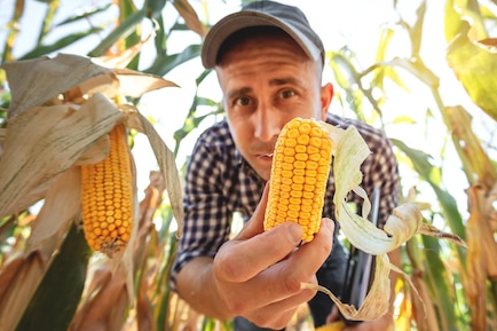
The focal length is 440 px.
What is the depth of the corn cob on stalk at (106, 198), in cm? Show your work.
Edges: (113, 128), (112, 256)
True span: about 16.9 cm
Span in pixels = sqrt((113 - 112)^2 + (256 - 128)^2) = 128 px
Depth = focal length * true span / span in pixels = 440 * 16.9 / 128 = 58.1 cm
